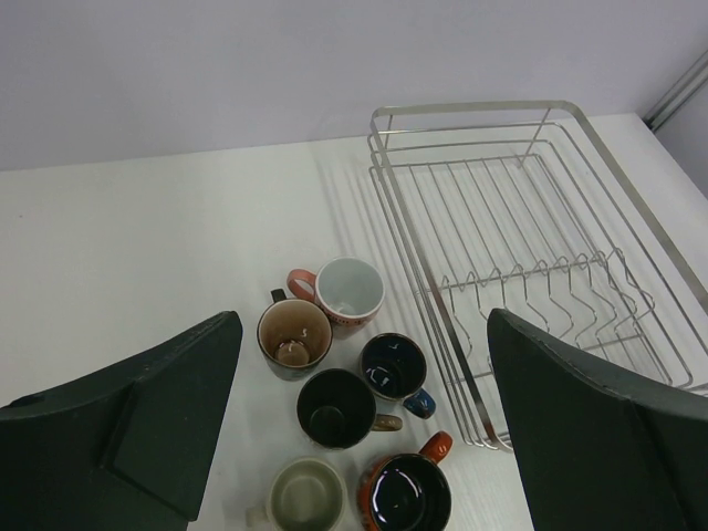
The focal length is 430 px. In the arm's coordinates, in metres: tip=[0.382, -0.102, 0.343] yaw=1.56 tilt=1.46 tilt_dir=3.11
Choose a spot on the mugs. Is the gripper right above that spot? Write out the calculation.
Mugs: at (350, 289)
Where the gripper would land: (310, 460)
Error right in the picture ≈ 0.027 m
Error up in the picture ≈ 0.158 m
Picture right, in the arm's axes = (cos(yaw), sin(yaw)) = (cos(1.56), sin(1.56)) = (0.011, 1.000)
Picture up, in the arm's axes = (-sin(yaw), cos(yaw)) = (-1.000, 0.011)
Move = error right × picture right + error up × picture up = 0.027 × (0.011, 1.000) + 0.158 × (-1.000, 0.011) = (-0.158, 0.029) m
Goal = tip + move = (0.382, -0.102) + (-0.158, 0.029) = (0.224, -0.073) m
Distance to move = √((-0.158)² + 0.029²) = 0.161 m
Lined up (within 0.02 m)? 0.161 ≥ 0.02, so no
